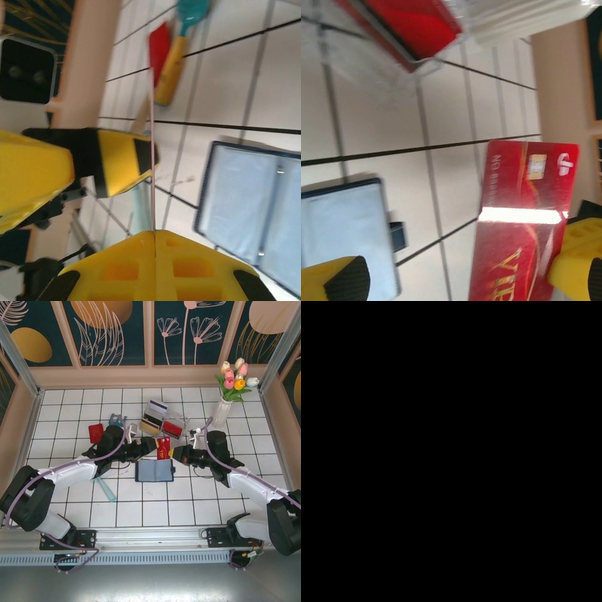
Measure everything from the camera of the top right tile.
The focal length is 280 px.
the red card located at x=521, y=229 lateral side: right
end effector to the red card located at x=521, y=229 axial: 0.028m
